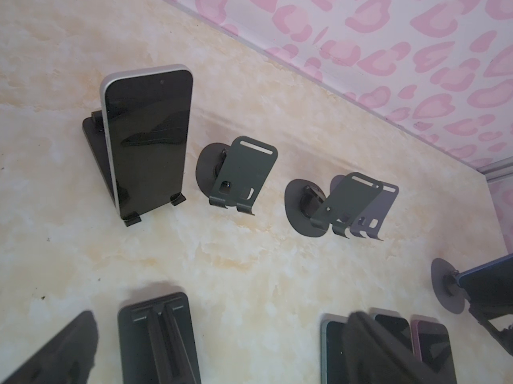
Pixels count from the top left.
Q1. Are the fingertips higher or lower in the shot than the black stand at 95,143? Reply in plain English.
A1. The fingertips are lower in the shot.

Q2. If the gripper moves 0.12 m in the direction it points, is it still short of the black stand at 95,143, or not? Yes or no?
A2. Yes

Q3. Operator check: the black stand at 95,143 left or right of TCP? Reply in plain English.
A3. For alignment with the black stand at 95,143, the direction of travel is left.

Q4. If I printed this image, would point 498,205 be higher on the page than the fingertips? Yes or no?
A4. Yes.

